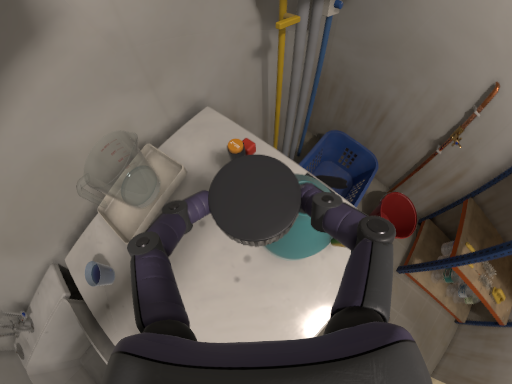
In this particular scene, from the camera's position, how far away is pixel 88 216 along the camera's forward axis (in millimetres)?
426

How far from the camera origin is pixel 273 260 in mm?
368

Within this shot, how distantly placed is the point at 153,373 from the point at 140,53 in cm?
46.4

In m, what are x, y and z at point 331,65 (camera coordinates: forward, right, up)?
(0.926, 0.411, 0.689)

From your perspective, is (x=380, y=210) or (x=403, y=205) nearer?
(x=380, y=210)

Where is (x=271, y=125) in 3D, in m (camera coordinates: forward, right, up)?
(1.014, 0.079, 0.339)

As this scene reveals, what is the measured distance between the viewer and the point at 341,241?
95 millimetres

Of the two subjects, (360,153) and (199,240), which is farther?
(360,153)

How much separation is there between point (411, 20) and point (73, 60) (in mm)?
1061

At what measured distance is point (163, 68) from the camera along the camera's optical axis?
14.54 inches

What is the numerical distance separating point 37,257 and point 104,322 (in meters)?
0.27

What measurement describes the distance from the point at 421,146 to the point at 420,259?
0.73m

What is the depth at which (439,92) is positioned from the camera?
582 mm

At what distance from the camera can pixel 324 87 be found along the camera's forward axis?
108.5 centimetres

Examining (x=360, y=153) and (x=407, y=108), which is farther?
(x=360, y=153)

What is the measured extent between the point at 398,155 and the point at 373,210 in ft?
1.26

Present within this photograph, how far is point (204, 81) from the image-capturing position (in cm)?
49.4

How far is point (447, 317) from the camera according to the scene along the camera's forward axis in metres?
0.88

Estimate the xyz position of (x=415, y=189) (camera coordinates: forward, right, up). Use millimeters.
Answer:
(1098, 1071, 17)

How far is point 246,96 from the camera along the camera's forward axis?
689 millimetres

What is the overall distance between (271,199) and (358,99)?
3.776ft

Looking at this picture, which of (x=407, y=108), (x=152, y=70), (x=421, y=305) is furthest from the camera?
(x=421, y=305)

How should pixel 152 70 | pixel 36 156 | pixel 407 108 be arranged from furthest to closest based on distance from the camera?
pixel 407 108
pixel 152 70
pixel 36 156
